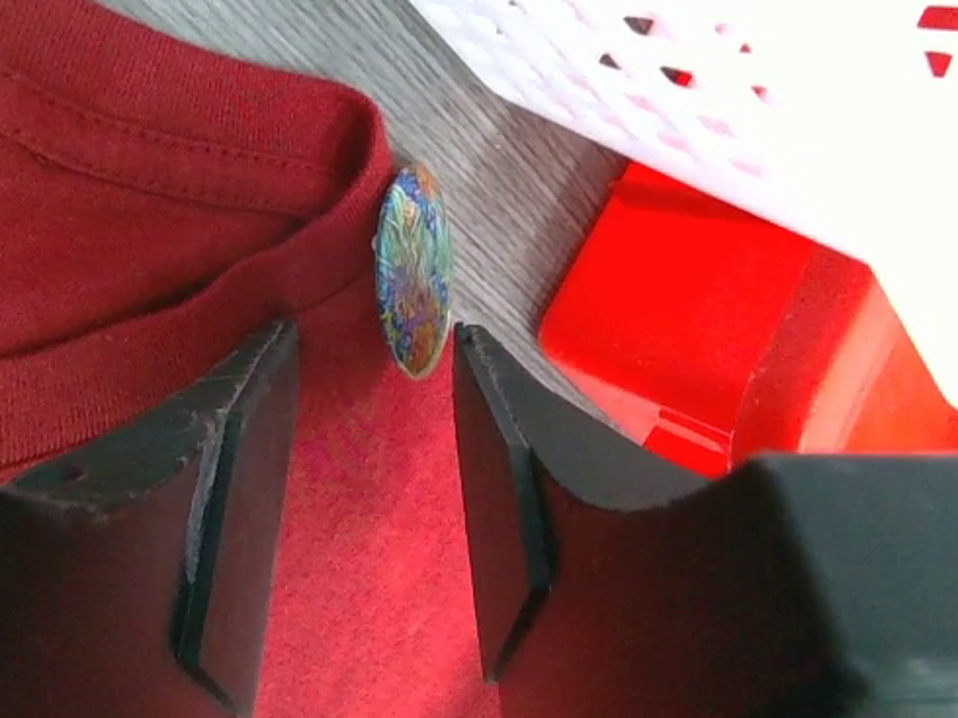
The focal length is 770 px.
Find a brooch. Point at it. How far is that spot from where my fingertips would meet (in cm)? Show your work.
Where the fingertips would meet: pixel (367, 342), depth ≈ 14.9 cm
Brooch: pixel (413, 270), depth ≈ 15.0 cm
Ahead = object depth - fingertip depth = 15.0 - 14.9 = 0.1 cm
Right of the fingertips ≈ 0.9 cm
Down from the fingertips ≈ -1.4 cm
Total distance = √(ahead² + right² + down²) = √(0.1² + 0.9² + (-1.4)²) = 1.7 cm
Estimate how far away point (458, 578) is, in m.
0.191
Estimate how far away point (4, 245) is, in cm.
11.6
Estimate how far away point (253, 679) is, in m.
0.107
